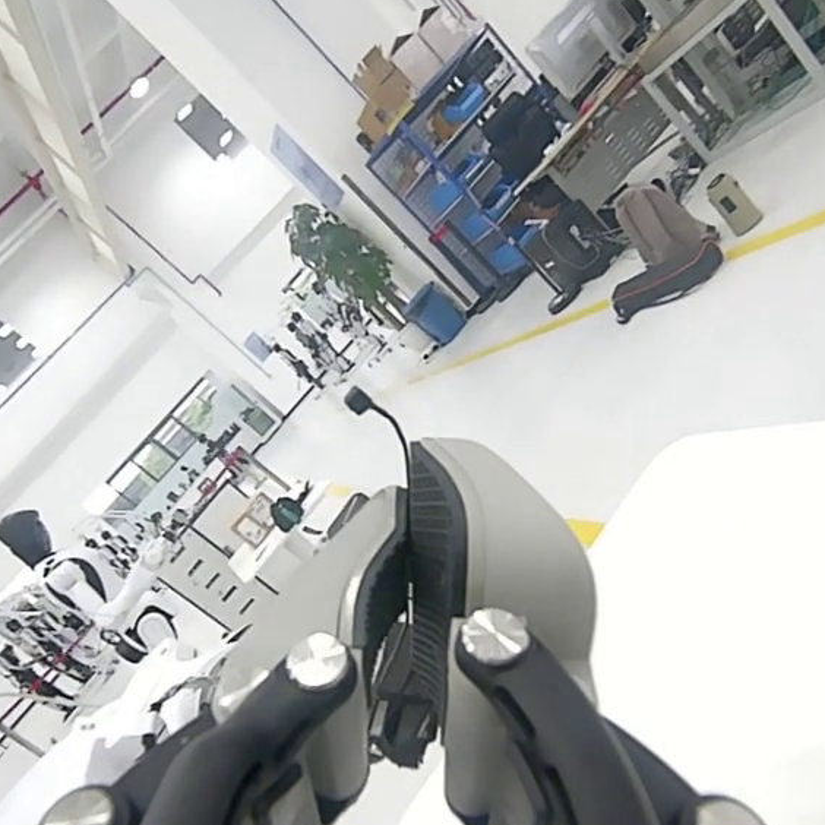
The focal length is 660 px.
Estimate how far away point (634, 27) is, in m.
4.034
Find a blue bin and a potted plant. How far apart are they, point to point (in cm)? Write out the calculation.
Blue bin: at (429, 307), depth: about 558.9 cm
Potted plant: at (325, 243), depth: about 574.9 cm
Offset across the image: about 110.0 cm
Depth offset = 574.9 - 558.9 = 16.0 cm
Distance = sqrt(offset across the image^2 + depth offset^2) = sqrt(110.0^2 + 16.0^2) = 111.2 cm
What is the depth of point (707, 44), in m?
3.766
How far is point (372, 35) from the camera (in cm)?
498.4
